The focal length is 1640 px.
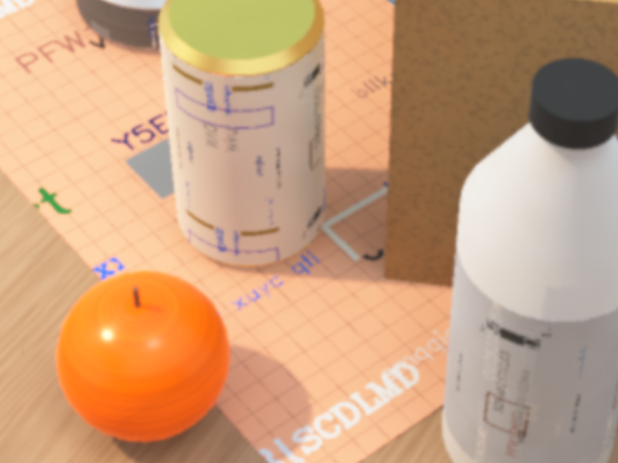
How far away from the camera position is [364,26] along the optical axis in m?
0.830

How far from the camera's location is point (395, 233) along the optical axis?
695 millimetres

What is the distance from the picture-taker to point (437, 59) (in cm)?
61.7

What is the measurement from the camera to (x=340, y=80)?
803 mm

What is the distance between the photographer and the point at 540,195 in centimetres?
53.5

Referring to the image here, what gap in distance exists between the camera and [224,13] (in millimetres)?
651
